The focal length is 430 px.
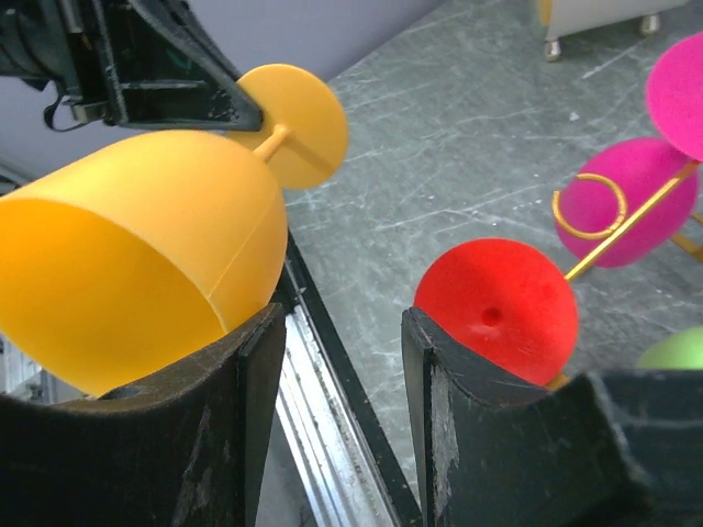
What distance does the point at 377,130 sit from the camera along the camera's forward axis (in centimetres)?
69.3

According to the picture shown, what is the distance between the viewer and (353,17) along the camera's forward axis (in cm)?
72.3

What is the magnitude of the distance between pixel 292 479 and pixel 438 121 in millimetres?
546

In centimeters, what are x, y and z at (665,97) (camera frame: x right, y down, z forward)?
(14.7, -7.9, 20.6)

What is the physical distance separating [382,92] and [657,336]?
52.5cm

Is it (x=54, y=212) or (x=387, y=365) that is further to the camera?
(x=387, y=365)

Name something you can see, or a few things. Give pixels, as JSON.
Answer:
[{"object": "wine glass rack", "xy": [632, 231]}]

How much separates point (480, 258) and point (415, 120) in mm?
513

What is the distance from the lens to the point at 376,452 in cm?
53.1

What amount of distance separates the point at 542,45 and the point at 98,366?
711mm

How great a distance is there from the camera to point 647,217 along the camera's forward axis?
0.276 metres

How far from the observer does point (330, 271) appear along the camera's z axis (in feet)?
2.083

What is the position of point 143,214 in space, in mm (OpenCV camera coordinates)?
(-54, -11, 107)

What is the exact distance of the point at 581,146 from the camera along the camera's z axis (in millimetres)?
569

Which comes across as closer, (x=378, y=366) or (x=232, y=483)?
(x=232, y=483)

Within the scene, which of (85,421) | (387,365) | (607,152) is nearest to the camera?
(85,421)

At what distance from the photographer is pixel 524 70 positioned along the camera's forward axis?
25.10 inches

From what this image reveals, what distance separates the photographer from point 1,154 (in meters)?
0.654
